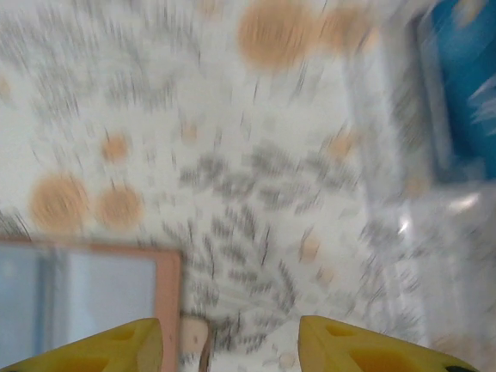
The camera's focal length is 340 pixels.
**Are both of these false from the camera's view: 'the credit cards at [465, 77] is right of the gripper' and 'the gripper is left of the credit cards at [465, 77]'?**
no

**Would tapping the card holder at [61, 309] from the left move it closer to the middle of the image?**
yes

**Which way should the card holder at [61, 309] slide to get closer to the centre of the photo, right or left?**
right

